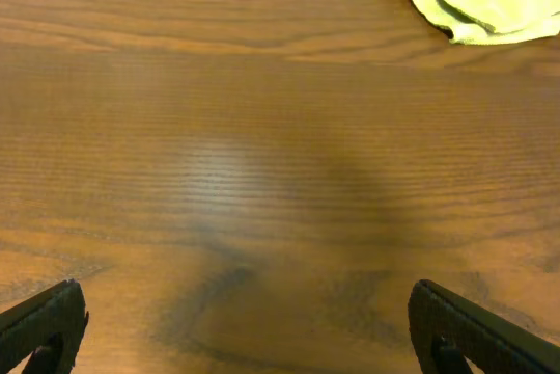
In which direction and by how much should the end effector translate sideways to align with the cloth near (483,21) in inches? Just the number. Positive means right.
8.8
What's the approach-axis offset to the cloth near (483,21) from the fingertips in inches? Just the number.
10.8
